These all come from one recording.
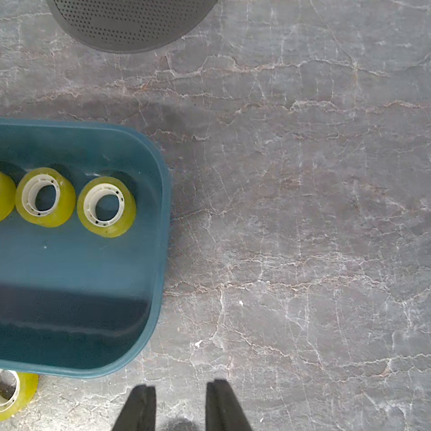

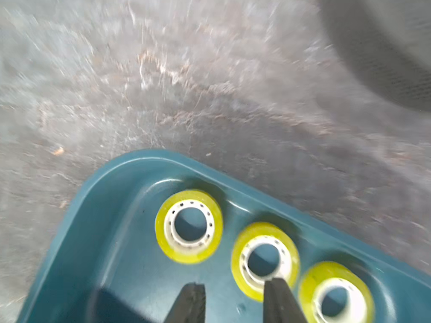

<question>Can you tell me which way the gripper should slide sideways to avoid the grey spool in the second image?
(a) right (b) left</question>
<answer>b</answer>
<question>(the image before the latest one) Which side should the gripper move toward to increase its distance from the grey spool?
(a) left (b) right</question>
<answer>b</answer>
